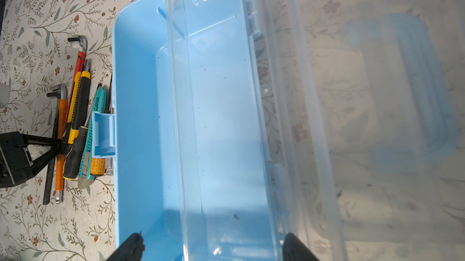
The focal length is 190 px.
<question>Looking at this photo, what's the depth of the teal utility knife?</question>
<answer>30.9 centimeters</answer>
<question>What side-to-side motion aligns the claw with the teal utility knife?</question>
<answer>Left 20.6 centimeters</answer>
